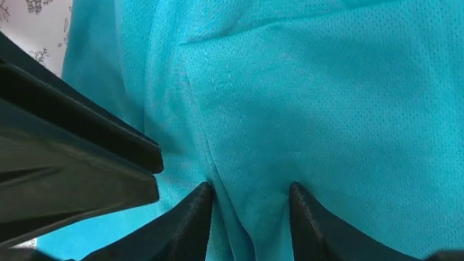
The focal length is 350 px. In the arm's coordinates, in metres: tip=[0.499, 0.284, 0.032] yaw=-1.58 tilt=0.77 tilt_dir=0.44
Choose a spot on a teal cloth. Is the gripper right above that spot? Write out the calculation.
Teal cloth: at (357, 63)
Where the gripper would land: (249, 189)
Offset right in the picture ≈ 0.042 m
Offset up in the picture ≈ 0.051 m
Picture right, in the arm's axes = (cos(yaw), sin(yaw)) = (cos(-1.58), sin(-1.58)) = (-0.009, -1.000)
Picture up, in the arm's axes = (-sin(yaw), cos(yaw)) = (1.000, -0.009)
Move = offset right · picture right + offset up · picture up = 0.042 · (-0.009, -1.000) + 0.051 · (1.000, -0.009) = (0.051, -0.042) m
New position = tip + move = (0.499, 0.284) + (0.051, -0.042) = (0.550, 0.242) m
Distance to move = √(0.051² + (-0.042)²) = 0.066 m
Lined up (within 0.02 m)? 0.066 ≥ 0.02, so no
